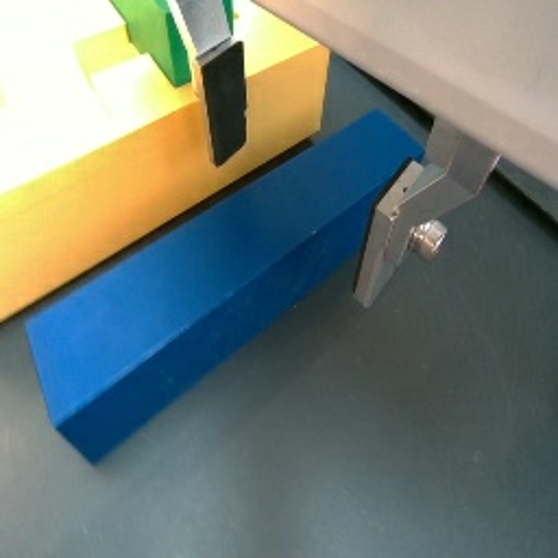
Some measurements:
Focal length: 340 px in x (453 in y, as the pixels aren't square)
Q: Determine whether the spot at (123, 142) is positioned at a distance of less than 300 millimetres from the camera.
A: yes
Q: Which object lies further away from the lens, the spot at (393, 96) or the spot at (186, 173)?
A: That would be the spot at (393, 96).
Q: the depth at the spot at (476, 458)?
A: Roughly 149 millimetres.
